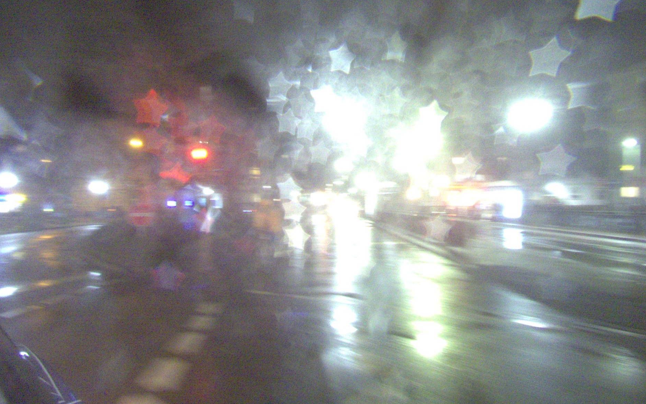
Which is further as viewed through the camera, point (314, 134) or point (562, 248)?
point (314, 134)

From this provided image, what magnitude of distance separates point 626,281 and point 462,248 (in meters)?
3.58

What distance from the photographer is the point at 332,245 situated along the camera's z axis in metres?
13.2

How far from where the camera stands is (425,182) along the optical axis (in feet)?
220

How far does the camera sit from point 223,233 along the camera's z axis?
780 cm

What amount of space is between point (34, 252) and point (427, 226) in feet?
45.6

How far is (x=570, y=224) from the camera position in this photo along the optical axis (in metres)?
18.9

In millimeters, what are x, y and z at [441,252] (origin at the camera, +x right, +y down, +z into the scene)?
(3305, 1371, 9629)

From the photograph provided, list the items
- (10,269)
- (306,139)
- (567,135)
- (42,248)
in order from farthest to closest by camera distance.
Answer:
1. (567,135)
2. (306,139)
3. (42,248)
4. (10,269)

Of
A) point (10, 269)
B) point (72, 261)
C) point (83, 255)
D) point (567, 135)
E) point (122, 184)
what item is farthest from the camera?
point (122, 184)

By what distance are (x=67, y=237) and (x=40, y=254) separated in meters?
7.05

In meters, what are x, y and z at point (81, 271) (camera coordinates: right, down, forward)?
(-5.69, 1.60, 8.06)

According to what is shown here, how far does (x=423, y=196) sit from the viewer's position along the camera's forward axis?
68755 millimetres

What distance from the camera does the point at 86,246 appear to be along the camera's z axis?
11.7 metres

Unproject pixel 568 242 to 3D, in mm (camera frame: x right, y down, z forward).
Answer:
(9257, 1465, 13064)

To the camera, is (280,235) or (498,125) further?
(498,125)

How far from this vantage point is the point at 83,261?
991 cm

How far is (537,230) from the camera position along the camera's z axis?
18627 millimetres

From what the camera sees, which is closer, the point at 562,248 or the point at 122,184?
the point at 562,248

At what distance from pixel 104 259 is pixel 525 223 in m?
21.2

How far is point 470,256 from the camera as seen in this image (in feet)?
28.7

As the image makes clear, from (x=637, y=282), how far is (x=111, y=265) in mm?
11143

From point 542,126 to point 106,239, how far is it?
59.2m
